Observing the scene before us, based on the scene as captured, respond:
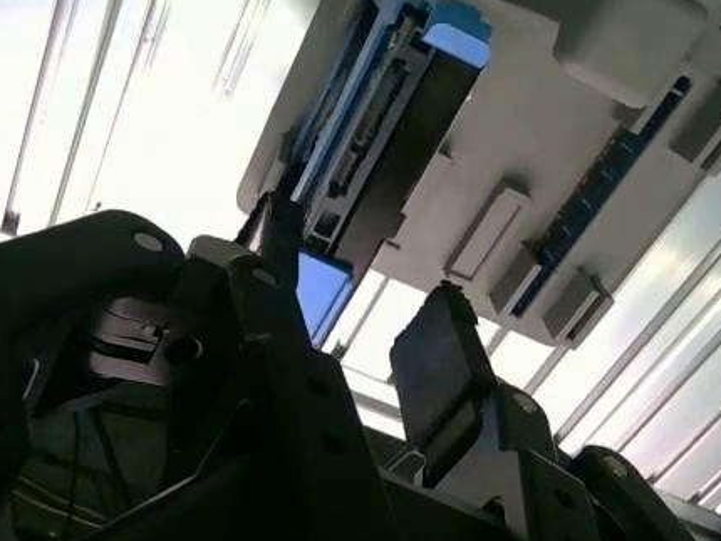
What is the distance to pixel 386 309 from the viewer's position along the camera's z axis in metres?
0.39

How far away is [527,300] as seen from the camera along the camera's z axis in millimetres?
352

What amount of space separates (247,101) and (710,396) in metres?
0.34

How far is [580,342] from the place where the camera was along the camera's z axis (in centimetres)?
37.0

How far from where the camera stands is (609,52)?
0.18m

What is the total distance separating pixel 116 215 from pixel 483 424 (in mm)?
72

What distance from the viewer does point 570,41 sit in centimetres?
18.9

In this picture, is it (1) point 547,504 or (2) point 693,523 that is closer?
(1) point 547,504

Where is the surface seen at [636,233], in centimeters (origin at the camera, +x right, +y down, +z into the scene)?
(14.7, -1.9, 36.7)

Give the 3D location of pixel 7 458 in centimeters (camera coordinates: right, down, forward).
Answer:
(-3.4, 1.8, 6.0)

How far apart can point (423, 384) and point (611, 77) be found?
10.7cm

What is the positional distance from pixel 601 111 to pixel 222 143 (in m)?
0.19

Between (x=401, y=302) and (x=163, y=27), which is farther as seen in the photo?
(x=401, y=302)

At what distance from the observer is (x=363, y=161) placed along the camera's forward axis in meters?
0.19

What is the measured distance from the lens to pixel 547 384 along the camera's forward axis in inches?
16.49

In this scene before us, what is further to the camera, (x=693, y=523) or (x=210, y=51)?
(x=693, y=523)

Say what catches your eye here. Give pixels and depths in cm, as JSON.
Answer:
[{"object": "disk", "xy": [384, 118], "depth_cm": 18.1}]

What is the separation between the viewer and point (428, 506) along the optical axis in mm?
87
